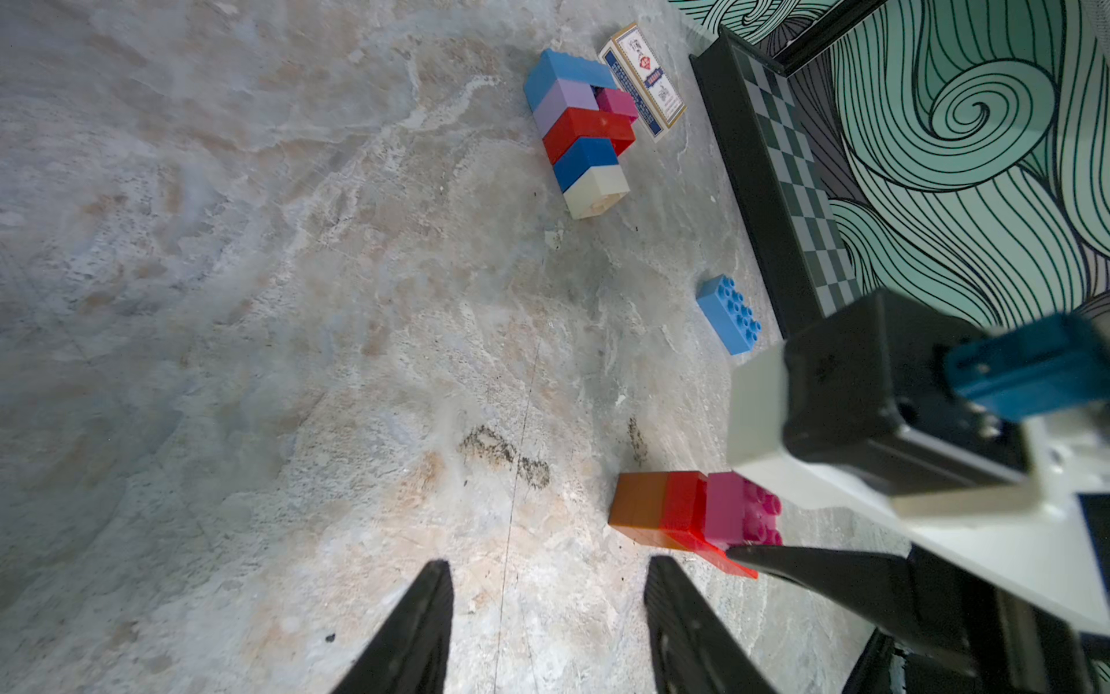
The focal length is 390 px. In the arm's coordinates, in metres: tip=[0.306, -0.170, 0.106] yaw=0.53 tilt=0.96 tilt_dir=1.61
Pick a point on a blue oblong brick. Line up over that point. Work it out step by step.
Blue oblong brick: pixel (729, 313)
Spot straight below the gripper: (420, 541)
Error right in the picture ≈ 0.248 m
Error up in the picture ≈ 0.161 m
Picture right, in the arm's axes = (cos(yaw), sin(yaw)) = (cos(0.53), sin(0.53)) = (0.863, 0.506)
Picture up, in the arm's axes = (-sin(yaw), cos(yaw)) = (-0.506, 0.863)
Move = error right × picture right + error up × picture up = 0.248 × (0.863, 0.506) + 0.161 × (-0.506, 0.863) = (0.133, 0.264) m
Target = tip + move = (0.306, -0.170) + (0.133, 0.264) = (0.439, 0.094) m
Distance to move = √(0.133² + 0.264²) = 0.296 m
Lined up before the move (within 0.02 m)? 0.296 ≥ 0.02, so no
